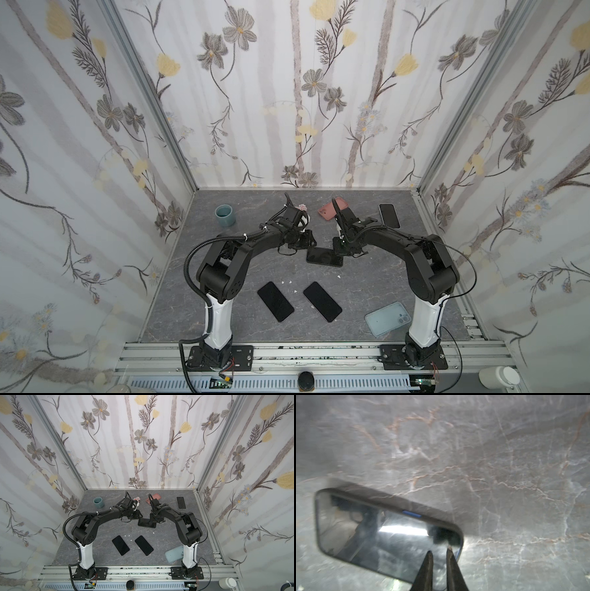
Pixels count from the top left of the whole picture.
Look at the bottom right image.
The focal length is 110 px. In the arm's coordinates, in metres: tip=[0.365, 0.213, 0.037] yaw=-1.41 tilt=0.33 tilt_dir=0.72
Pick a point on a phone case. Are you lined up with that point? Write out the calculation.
Phone case: pixel (316, 521)
Spot straight below the gripper: (440, 543)
Error right in the picture ≈ -0.146 m
Error up in the picture ≈ 0.011 m
Picture right, in the arm's axes = (cos(yaw), sin(yaw)) = (cos(-1.41), sin(-1.41)) = (0.160, -0.987)
Picture up, in the arm's axes = (-sin(yaw), cos(yaw)) = (0.987, 0.160)
Move = error right × picture right + error up × picture up = -0.146 × (0.160, -0.987) + 0.011 × (0.987, 0.160) = (-0.013, 0.146) m
New position = tip + move = (0.365, 0.213) + (-0.013, 0.146) = (0.352, 0.359) m
Length of the move = √((-0.013)² + 0.146²) = 0.147 m
Lined up (within 0.02 m)? 0.147 ≥ 0.02, so no
